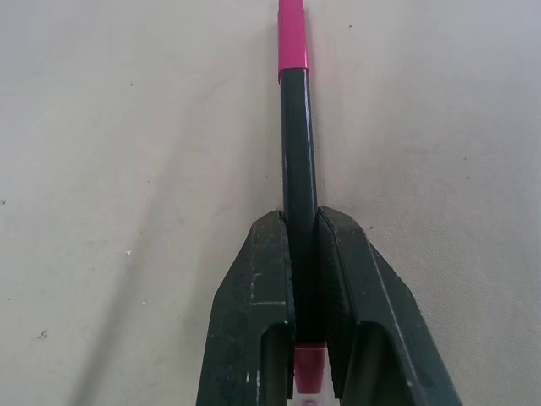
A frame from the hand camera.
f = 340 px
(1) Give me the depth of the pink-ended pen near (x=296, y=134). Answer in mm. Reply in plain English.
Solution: About 104 mm.
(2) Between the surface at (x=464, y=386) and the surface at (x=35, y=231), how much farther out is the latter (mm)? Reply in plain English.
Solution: by 26 mm
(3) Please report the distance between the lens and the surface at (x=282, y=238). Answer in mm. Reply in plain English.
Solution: Maybe 79 mm.
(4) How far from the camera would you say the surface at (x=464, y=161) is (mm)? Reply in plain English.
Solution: That's 100 mm.
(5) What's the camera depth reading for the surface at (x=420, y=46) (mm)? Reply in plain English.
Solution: Roughly 113 mm from the viewpoint.
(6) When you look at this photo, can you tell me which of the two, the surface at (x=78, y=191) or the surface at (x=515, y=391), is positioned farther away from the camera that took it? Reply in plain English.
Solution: The more distant is the surface at (x=78, y=191).
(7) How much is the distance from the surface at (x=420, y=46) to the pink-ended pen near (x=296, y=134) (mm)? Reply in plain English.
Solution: About 55 mm apart.
